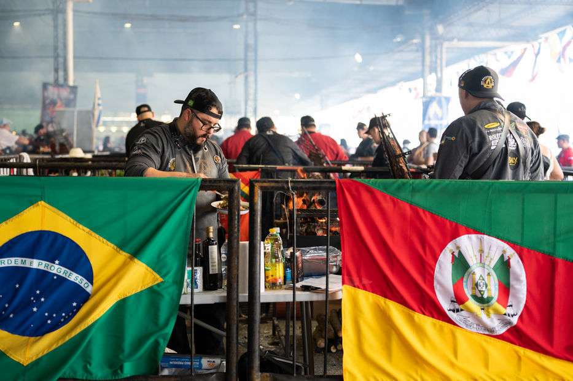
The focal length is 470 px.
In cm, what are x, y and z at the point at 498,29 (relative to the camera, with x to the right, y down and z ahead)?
(737, -561, 1644)

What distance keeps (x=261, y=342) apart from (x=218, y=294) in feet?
6.68

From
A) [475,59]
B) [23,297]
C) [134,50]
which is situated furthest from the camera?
[134,50]

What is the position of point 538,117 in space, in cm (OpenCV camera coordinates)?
(710, -206, 1336)

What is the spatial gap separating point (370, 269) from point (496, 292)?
0.62m

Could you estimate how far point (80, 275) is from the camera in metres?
2.21

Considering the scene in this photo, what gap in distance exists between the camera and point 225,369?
241cm

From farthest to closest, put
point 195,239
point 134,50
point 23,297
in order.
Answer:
point 134,50 > point 195,239 > point 23,297

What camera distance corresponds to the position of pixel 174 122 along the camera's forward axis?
312 centimetres

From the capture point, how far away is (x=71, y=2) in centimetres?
1443

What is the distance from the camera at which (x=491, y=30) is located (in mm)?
16625

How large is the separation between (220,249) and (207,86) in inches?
766

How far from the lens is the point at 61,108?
12.9 m

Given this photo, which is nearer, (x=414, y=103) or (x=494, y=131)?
(x=494, y=131)

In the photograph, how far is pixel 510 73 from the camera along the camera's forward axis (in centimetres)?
1420

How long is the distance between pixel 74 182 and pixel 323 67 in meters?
20.2

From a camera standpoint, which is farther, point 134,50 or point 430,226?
point 134,50

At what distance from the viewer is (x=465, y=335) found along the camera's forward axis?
2289 mm

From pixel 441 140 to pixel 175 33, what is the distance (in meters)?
19.9

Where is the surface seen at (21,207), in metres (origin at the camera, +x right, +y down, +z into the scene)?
(-1.23, 0.08, 2.21)

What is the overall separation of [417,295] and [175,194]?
1.27m

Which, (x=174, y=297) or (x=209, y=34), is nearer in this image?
(x=174, y=297)

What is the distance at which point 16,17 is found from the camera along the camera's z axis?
19172 millimetres
